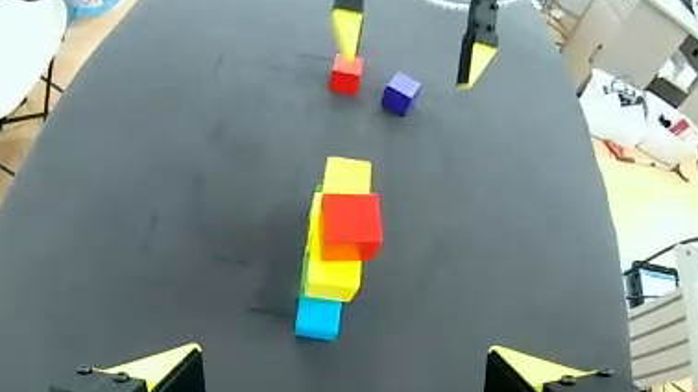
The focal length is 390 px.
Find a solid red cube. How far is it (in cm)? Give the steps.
Pixel: (351, 219)
Edge pixels: (351, 195), (351, 257)
Apparent size = 257 - 195 = 62 px
Physical size ≈ 3.5 cm
Depth = focal length * physical size / apparent size = 390 * 3.5 / 62 = 22.0 cm
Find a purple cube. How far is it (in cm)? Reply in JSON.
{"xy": [401, 91], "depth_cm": 39.3}
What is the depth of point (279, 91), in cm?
40.8
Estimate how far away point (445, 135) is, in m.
0.415
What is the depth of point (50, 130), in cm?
33.7
